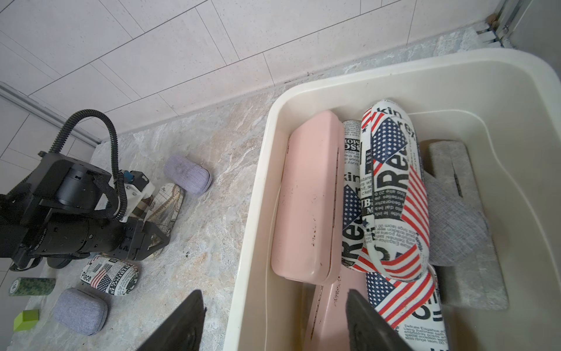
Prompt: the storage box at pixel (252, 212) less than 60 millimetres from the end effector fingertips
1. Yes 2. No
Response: 2.

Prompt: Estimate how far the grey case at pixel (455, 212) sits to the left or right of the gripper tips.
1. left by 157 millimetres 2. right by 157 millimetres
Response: 2.

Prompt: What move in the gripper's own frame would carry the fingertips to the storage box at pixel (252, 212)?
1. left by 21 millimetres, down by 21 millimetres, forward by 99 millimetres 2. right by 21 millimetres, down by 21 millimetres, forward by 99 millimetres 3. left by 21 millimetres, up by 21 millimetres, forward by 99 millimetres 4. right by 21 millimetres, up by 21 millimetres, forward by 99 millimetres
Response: 1.

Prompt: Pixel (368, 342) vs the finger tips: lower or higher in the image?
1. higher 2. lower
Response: 2.

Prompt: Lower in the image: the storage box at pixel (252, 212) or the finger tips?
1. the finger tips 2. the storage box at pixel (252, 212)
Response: 1.

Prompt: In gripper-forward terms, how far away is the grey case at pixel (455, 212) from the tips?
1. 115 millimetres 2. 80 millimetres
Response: 2.

